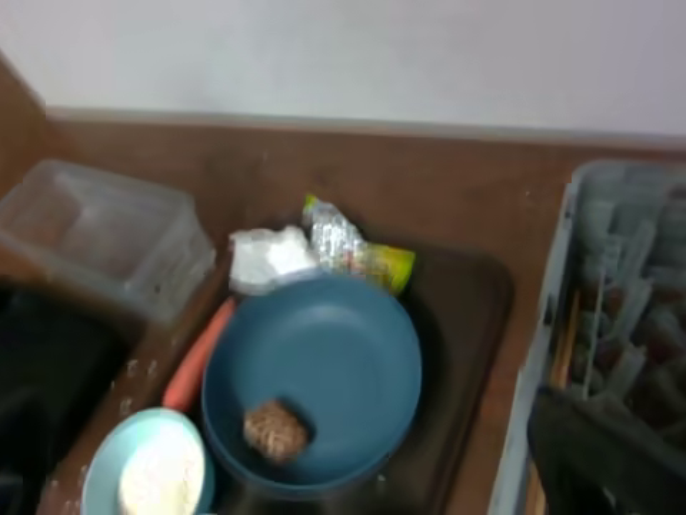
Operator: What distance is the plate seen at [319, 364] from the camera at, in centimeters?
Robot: about 45.9 centimeters
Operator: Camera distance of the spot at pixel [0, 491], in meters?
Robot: about 0.070 meters
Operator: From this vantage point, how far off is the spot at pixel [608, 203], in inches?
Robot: about 16.8 inches
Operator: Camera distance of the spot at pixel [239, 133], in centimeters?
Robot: about 71.9 centimeters
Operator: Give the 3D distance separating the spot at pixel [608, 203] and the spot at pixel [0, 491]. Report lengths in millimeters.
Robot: about 464 millimeters
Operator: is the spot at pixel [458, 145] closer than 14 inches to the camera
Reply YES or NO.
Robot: NO
